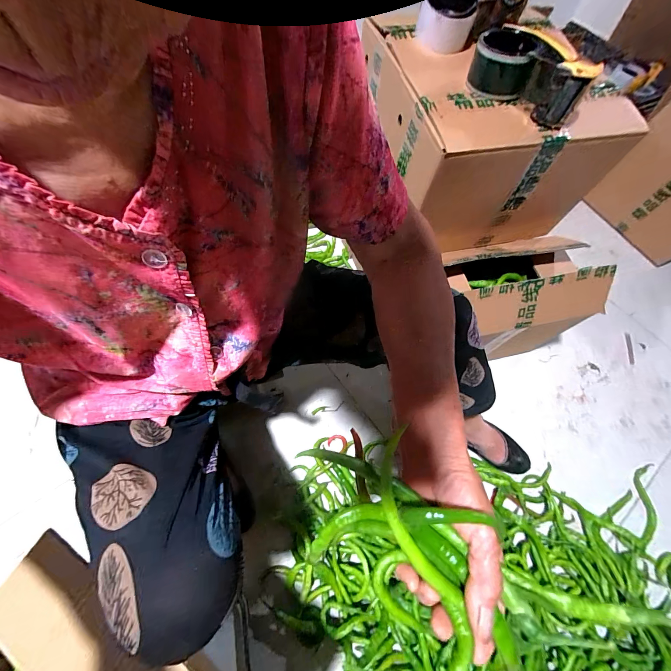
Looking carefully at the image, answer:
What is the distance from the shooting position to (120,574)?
0.821ft

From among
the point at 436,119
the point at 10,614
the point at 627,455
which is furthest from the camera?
the point at 627,455

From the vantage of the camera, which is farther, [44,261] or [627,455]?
[627,455]

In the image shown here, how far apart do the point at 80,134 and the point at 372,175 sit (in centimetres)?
19.8

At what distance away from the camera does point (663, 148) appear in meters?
0.895

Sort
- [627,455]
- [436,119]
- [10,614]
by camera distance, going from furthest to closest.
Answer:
1. [627,455]
2. [436,119]
3. [10,614]

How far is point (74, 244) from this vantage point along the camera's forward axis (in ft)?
0.654

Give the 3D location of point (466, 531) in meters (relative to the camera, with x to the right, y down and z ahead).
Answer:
(0.099, 0.148, 0.230)

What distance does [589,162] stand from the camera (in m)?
0.547

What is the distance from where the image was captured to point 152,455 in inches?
13.03

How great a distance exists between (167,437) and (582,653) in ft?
2.688

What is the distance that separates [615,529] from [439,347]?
2.383ft

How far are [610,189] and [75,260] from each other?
144.7 centimetres

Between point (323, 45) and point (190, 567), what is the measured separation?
410 millimetres

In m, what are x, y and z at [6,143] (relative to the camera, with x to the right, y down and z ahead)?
(-0.163, -0.095, 0.151)

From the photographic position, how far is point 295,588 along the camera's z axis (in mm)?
588

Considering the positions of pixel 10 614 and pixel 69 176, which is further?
pixel 10 614

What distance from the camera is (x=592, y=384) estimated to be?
803mm

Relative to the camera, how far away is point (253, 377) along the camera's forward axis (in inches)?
19.48

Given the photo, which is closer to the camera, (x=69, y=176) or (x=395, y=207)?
(x=69, y=176)

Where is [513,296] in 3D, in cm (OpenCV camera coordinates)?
(32.4, -7.1, 55.5)

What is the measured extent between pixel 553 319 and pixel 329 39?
29.83 inches

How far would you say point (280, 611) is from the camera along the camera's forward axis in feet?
1.825
